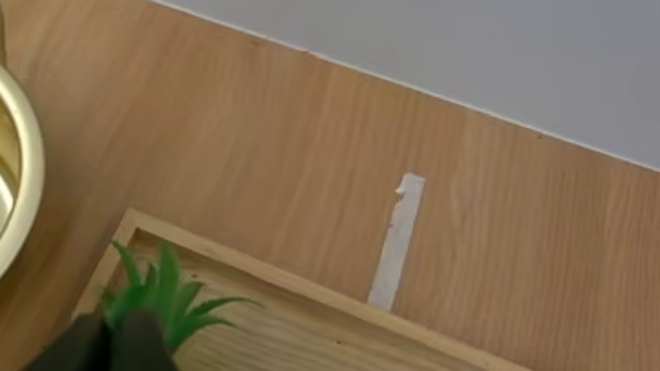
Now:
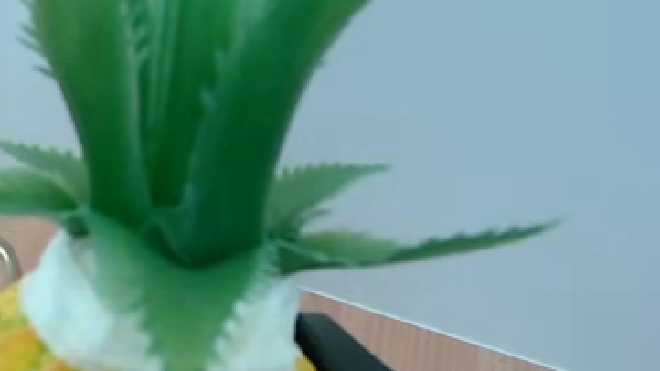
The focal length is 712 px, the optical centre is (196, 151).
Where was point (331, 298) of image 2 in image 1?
[322, 59]
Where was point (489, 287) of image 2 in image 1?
[485, 46]
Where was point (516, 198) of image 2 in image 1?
out of view
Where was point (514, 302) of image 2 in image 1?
[509, 62]
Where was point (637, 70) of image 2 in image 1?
out of view
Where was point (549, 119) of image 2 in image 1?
out of view
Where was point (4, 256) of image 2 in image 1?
out of view
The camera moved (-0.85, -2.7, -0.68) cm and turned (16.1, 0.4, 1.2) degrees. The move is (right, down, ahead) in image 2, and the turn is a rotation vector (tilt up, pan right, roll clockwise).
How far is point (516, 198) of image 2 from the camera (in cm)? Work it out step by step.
Match in image 1: out of view, so can't triangulate
Depth ≈ 33.3 cm
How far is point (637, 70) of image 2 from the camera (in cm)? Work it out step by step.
Match in image 1: out of view, so can't triangulate
Depth ≈ 26.7 cm
